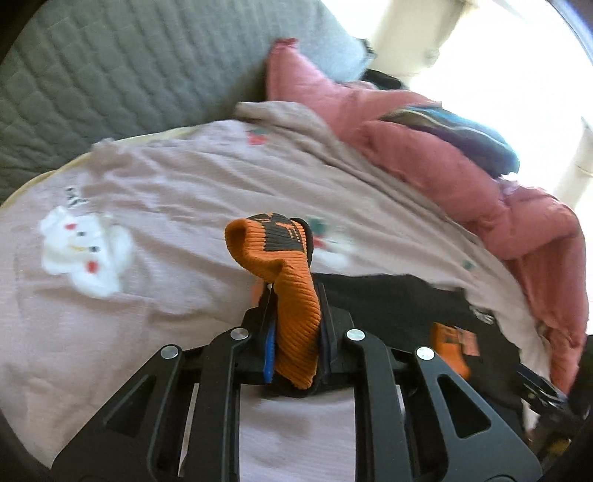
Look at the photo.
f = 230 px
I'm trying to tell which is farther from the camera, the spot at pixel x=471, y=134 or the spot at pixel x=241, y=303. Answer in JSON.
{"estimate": "spot at pixel x=471, y=134"}
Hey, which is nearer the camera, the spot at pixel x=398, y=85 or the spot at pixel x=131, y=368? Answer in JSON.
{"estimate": "spot at pixel x=131, y=368"}
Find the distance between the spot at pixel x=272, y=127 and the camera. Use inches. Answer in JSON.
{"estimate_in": 19.0}
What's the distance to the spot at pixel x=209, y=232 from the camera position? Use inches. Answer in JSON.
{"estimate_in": 9.7}
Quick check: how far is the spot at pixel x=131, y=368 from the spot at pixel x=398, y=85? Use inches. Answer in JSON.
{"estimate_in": 77.8}
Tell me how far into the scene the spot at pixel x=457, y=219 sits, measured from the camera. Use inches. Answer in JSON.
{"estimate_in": 20.4}
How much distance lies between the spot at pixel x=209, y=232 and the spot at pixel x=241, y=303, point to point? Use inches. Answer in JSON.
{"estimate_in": 3.7}
